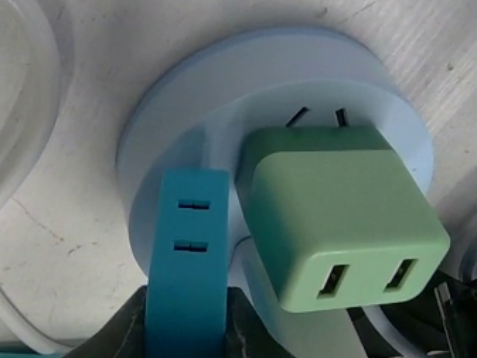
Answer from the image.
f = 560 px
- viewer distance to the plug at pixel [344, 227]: 0.14 m.
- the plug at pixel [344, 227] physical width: 0.05 m.
